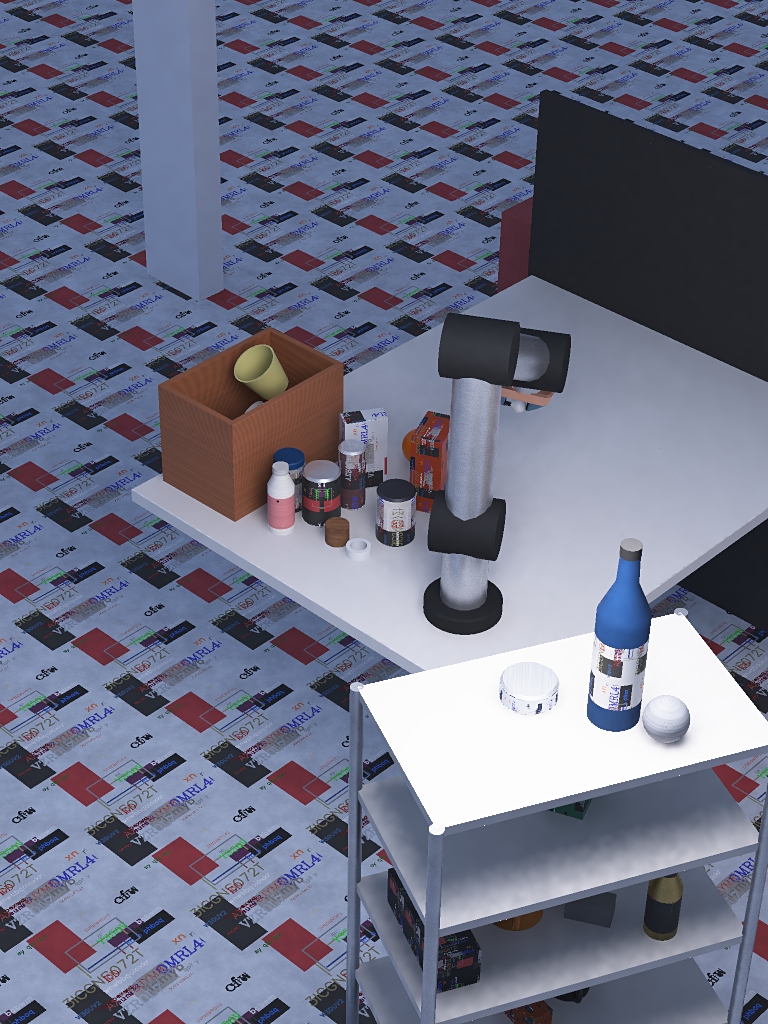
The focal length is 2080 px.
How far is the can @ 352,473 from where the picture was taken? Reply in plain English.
The depth is 3.94 m.
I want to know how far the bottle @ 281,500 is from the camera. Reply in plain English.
Maybe 3.87 m.
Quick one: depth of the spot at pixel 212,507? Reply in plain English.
It's roughly 3.98 m from the lens.
